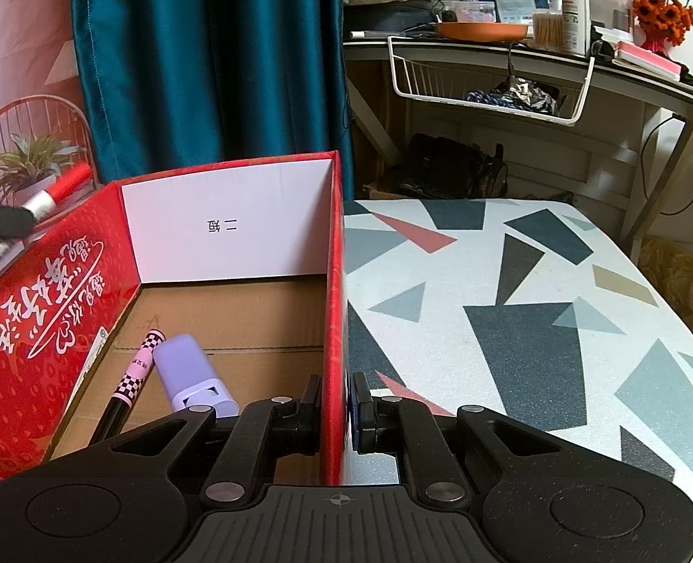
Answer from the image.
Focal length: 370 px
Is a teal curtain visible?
Yes
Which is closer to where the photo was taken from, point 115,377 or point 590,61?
Point 115,377
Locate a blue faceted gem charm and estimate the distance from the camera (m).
Can't see any blue faceted gem charm
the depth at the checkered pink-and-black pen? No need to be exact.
About 0.25 m
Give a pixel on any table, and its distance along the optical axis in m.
529,321, 0.31 m
